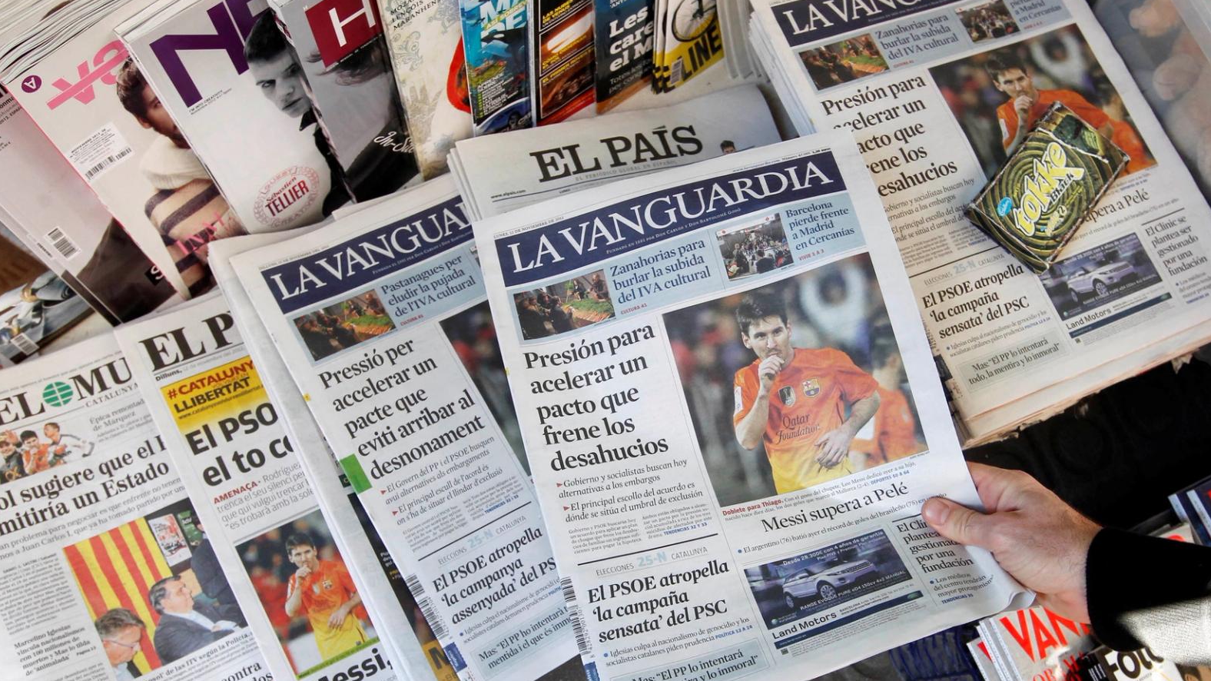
(1) Please report the distance between the lens and point (714, 516). Give it in metres.
Solution: 0.805 m
(2) What's the length of the vector from point (512, 167) to the snack package at (1048, 187)? Give it in metres.
Solution: 0.439 m
(3) distance from point (714, 516) to point (689, 486)? Give it in metres.
Solution: 0.030 m
